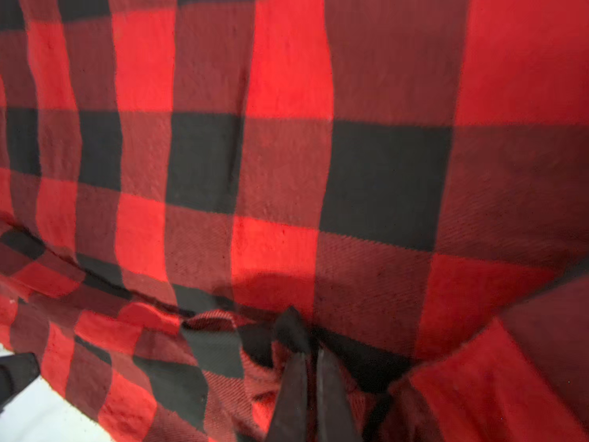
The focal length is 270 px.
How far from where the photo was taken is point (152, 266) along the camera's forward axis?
0.14 m

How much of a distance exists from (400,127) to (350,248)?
0.04m

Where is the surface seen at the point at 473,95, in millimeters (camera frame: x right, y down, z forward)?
(49, -32, 69)

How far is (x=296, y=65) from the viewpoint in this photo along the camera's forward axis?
3.73 inches

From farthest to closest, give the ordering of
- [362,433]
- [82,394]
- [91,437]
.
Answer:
[91,437] → [82,394] → [362,433]

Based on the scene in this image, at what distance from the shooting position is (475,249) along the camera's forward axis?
81 millimetres

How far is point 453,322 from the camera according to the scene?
3.43 inches

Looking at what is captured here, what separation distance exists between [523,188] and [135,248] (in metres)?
0.17

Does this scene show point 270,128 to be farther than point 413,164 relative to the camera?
Yes

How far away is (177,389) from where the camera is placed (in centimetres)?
14.2

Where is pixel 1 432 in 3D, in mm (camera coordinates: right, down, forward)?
(-323, 219, 318)

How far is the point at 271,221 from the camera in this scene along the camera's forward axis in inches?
4.32

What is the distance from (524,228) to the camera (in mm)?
73

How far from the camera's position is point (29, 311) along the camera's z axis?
219 millimetres

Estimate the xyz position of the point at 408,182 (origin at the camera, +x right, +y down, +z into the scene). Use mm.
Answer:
(37, -12, 85)

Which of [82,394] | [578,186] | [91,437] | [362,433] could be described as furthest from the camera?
[91,437]

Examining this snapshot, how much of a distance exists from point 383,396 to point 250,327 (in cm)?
5.4

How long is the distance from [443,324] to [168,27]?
6.12 inches

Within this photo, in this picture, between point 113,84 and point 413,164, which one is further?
point 113,84

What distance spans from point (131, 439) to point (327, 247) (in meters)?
0.17

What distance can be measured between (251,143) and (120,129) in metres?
0.08

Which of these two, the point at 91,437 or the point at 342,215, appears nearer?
the point at 342,215

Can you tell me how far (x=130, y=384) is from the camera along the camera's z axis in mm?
172
